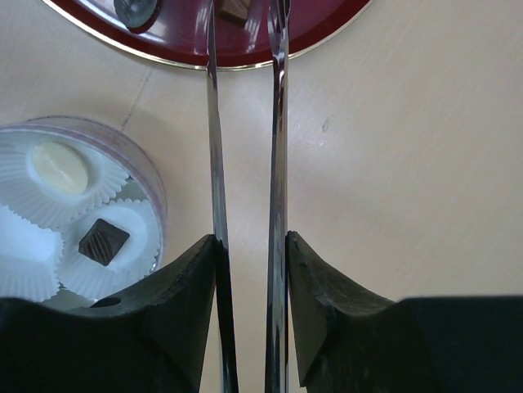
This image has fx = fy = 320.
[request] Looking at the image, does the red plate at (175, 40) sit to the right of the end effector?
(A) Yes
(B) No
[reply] (B) No
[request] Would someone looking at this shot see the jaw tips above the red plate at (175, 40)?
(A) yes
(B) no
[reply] (B) no
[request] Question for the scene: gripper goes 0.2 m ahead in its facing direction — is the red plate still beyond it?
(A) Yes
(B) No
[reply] (B) No
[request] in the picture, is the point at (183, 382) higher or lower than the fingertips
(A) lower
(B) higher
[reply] (A) lower
